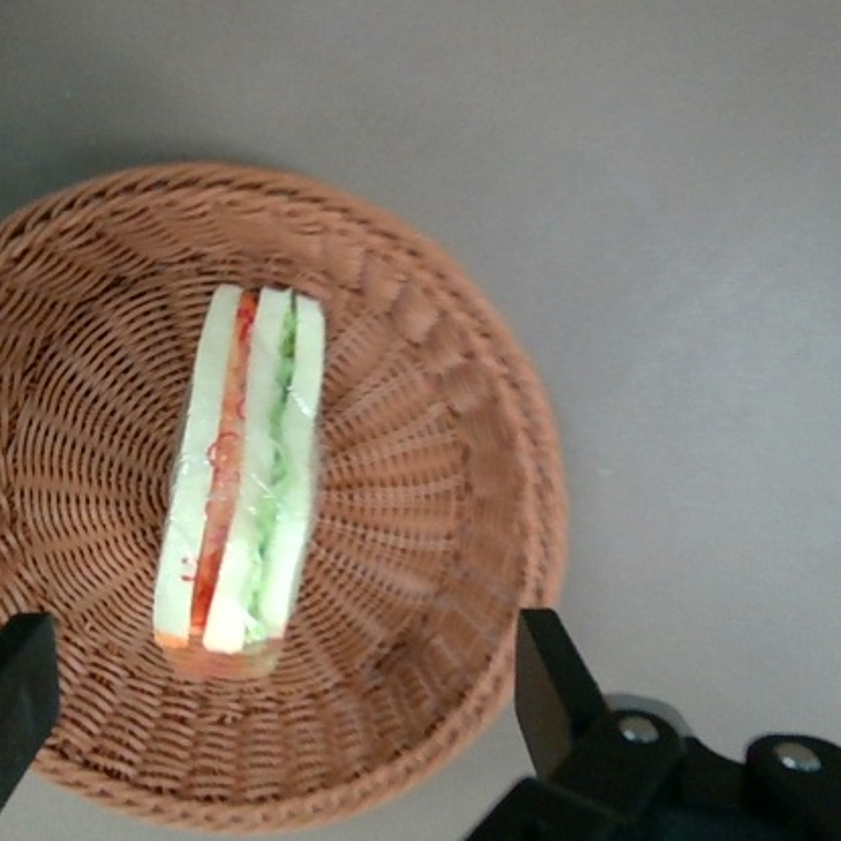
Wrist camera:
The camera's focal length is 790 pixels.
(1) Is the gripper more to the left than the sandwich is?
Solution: No.
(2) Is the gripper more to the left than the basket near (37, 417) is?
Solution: No.
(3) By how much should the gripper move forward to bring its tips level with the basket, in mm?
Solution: Roughly 205 millimeters.
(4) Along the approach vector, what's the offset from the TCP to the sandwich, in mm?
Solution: Roughly 120 millimeters.
